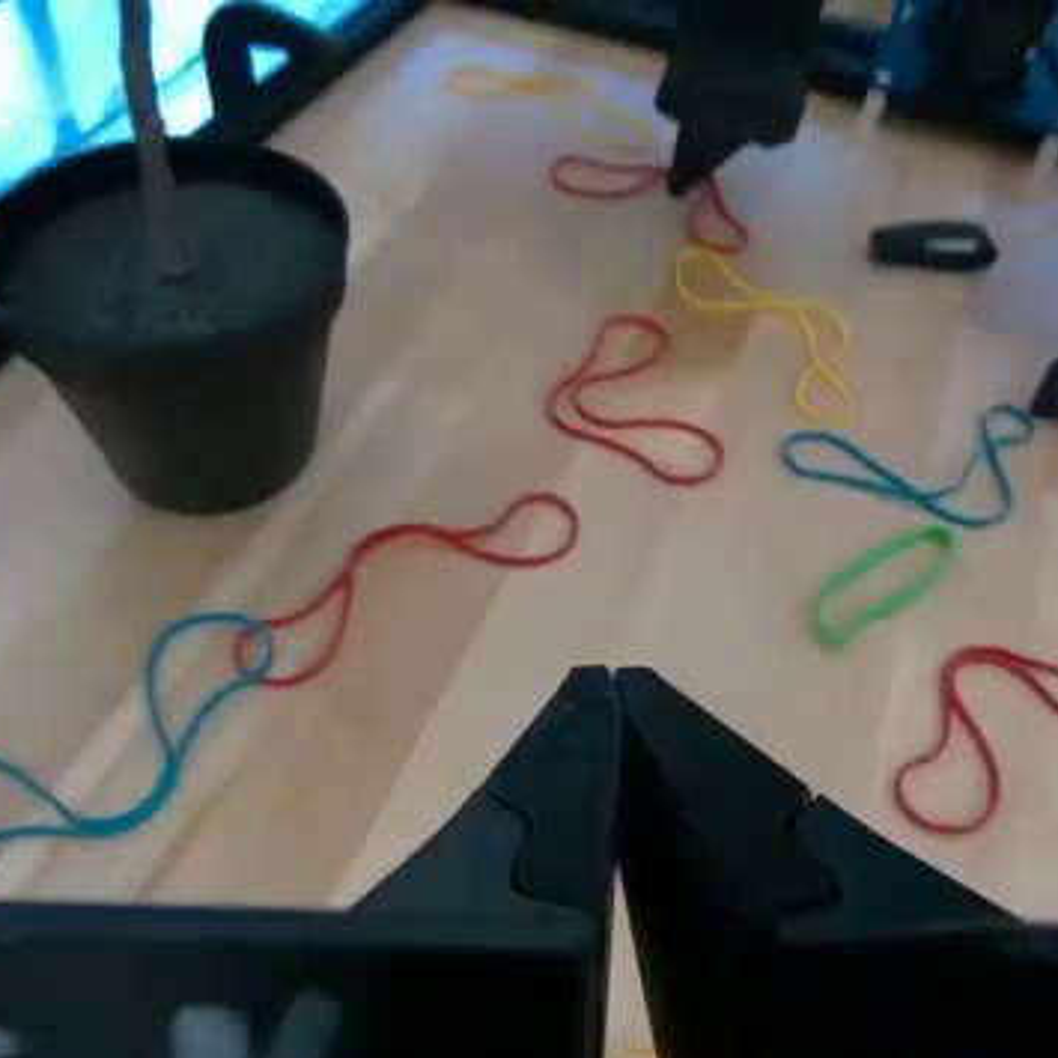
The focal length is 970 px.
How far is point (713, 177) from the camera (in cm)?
54.5
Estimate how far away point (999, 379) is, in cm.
44.7
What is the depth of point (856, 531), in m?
0.38
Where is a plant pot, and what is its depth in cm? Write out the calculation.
Location: (183, 362)
Opposite edges: (7, 326), (329, 326)
Apparent span = 329 − 7 = 322 px
Real span ≈ 9.7 cm
Distance from the camera = focal length × real span ÷ apparent span = 970 × 9.7 ÷ 322 = 29.2 cm
